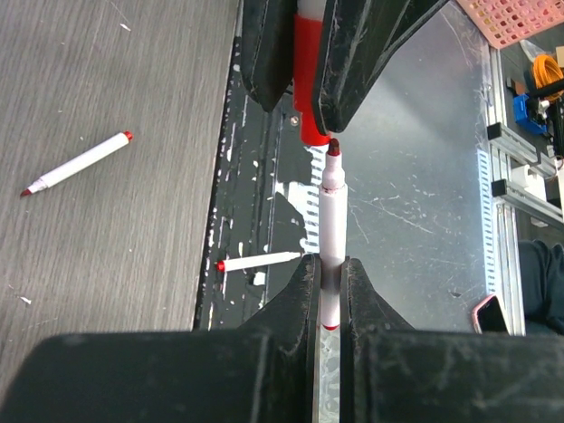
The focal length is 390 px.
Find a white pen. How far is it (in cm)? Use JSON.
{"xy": [118, 140], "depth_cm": 30.5}
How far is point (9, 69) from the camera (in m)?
0.274
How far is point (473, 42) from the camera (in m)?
0.772
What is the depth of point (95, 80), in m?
0.310
